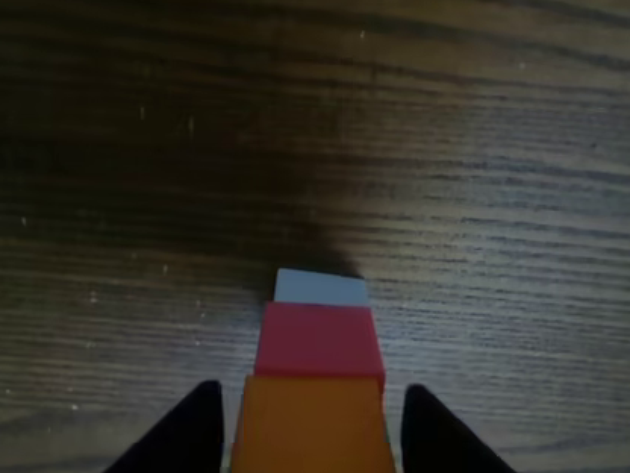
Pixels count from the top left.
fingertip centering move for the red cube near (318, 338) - right by 0.2 cm; up by 0.8 cm
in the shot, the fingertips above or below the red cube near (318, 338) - below
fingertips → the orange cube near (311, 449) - 2.1 cm
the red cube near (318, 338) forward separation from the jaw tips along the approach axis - 1.3 cm
